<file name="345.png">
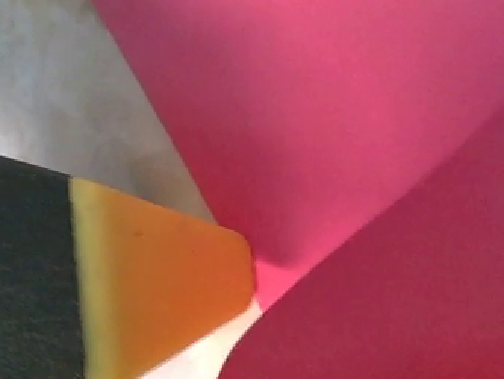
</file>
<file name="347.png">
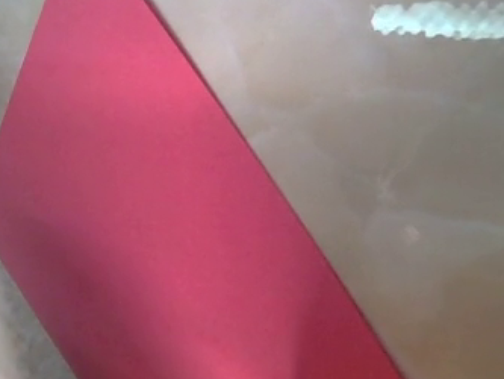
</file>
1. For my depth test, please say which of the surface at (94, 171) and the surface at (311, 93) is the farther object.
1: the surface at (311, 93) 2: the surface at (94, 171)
2
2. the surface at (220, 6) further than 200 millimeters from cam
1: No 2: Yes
1
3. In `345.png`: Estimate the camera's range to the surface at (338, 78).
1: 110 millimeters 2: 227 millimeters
1
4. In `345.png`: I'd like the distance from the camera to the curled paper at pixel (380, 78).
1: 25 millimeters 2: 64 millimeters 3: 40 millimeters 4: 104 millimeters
4
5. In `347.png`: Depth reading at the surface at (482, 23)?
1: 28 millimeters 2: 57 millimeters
2
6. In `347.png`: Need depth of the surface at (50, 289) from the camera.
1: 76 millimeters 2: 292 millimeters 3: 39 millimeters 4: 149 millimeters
4
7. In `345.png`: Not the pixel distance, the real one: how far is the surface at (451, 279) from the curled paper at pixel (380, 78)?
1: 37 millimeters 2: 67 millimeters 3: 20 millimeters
1
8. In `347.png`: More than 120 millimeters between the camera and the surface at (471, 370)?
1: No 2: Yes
1
